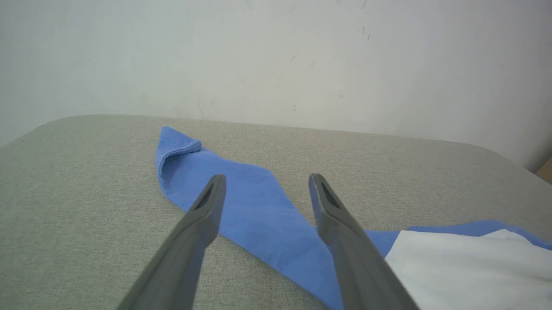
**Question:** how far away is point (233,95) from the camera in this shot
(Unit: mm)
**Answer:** Roughly 578 mm.

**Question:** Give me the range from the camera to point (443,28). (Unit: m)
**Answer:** About 0.517 m from the camera.

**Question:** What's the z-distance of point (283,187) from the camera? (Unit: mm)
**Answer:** About 267 mm from the camera.

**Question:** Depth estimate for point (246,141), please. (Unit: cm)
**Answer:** I'd estimate 36.3 cm.

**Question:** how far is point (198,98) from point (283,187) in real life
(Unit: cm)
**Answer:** Approximately 42.0 cm.

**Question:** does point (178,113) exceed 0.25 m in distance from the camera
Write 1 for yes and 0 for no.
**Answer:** 1

